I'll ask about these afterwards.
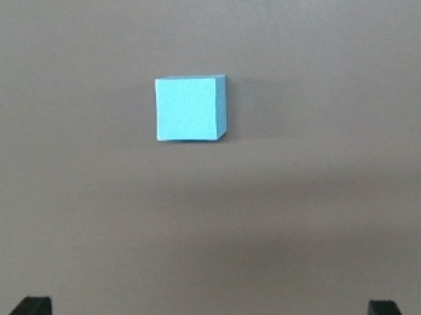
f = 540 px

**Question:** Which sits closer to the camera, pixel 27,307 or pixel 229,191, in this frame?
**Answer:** In the comparison between pixel 27,307 and pixel 229,191, the closer to the camera is pixel 27,307.

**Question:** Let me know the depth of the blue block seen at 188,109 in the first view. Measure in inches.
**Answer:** Seen from the camera, the blue block seen at 188,109 in the first view lies at a depth of 19.9 in.

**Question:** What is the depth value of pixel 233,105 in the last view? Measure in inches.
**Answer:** The camera is separated from pixel 233,105 in the last view by 22.2 in.

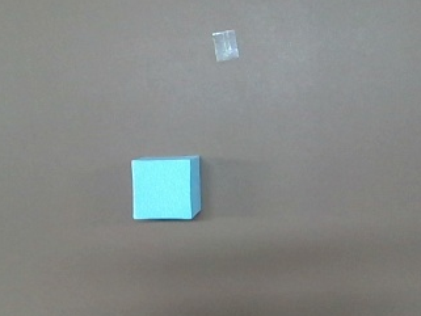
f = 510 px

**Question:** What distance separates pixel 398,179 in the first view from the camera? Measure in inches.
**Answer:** In camera coordinates, pixel 398,179 in the first view has a depth of 21.6 in.

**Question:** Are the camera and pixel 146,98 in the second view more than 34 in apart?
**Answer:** no

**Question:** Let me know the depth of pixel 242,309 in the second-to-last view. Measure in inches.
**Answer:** Pixel 242,309 in the second-to-last view lies at roughly 23.9 in from the camera.

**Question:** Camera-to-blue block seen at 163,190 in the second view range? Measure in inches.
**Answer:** The depth of the blue block seen at 163,190 in the second view is 19.5 in.

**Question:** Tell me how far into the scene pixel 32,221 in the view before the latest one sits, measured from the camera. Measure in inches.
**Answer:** Pixel 32,221 in the view before the latest one has a depth from the camera of 24.7 in.

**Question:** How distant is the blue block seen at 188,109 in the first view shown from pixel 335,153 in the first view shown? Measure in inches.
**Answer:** The 3D distance between pixel 335,153 in the first view shown and the blue block seen at 188,109 in the first view shown comes to 6.5 in.

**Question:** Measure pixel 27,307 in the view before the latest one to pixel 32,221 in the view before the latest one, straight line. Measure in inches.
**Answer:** Measured point to point, pixel 27,307 in the view before the latest one and pixel 32,221 in the view before the latest one are 19.8 in apart.

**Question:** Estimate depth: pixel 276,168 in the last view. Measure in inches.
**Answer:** The scene depth at pixel 276,168 in the last view is 21.5 in.

